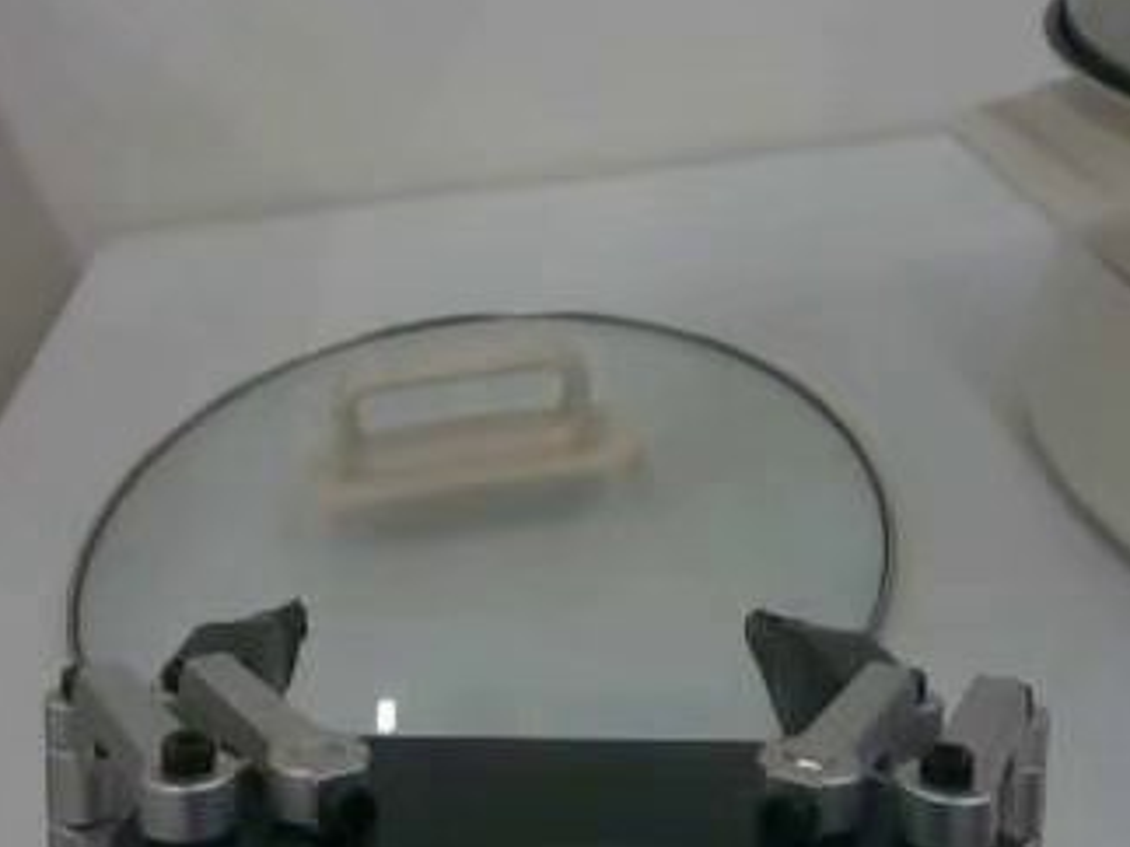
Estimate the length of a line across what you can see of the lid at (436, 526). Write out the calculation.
Actual size ≈ 27.9 cm
Opposite edges: (99, 526), (890, 526)
Size in the image = 890 − 99 = 791 px
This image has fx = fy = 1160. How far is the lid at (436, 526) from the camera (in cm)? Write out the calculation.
Depth = focal length × actual size ÷ size in the image = 1160 × 27.9 ÷ 791 = 40.9 cm
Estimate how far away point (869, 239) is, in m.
0.556
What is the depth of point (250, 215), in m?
0.671
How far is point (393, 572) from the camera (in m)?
0.388
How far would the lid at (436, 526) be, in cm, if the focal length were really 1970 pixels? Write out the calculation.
Depth = focal length × actual size ÷ size in the image = 1970 × 27.9 ÷ 791 = 69.5 cm
